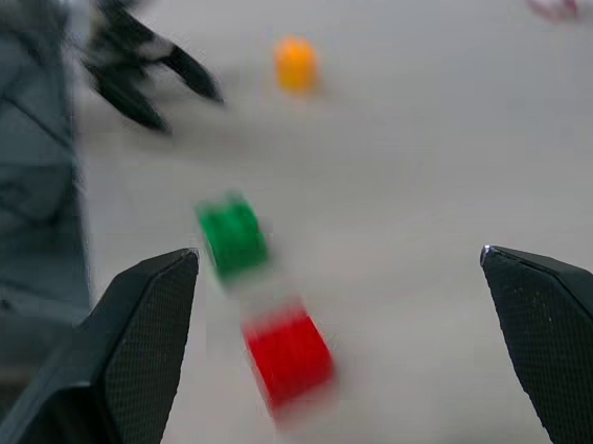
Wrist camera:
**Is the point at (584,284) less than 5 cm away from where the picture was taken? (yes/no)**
No.

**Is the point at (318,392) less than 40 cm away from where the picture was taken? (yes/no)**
Yes.

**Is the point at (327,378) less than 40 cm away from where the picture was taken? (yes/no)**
Yes.

